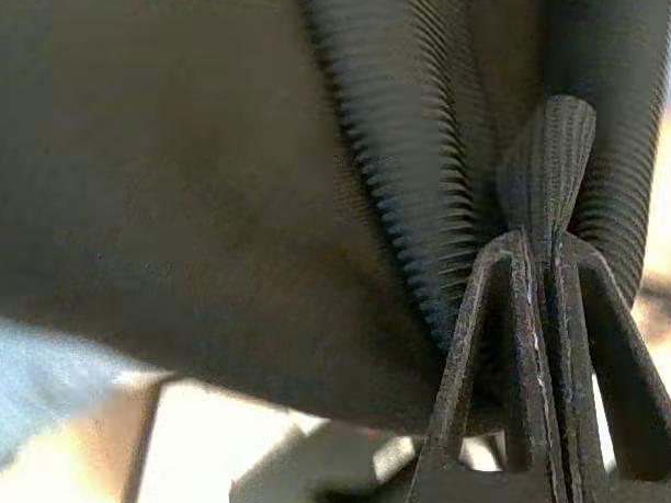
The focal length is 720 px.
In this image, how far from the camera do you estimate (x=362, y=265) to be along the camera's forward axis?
0.561ft

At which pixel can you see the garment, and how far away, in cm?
(101, 95), 18.9 cm

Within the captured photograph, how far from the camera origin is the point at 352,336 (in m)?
0.165

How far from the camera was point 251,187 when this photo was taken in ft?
0.589

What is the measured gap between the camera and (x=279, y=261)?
17.4 cm

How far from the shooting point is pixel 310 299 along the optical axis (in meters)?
0.170

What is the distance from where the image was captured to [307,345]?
168 mm

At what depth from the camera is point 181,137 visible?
0.607ft

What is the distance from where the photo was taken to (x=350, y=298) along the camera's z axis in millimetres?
169
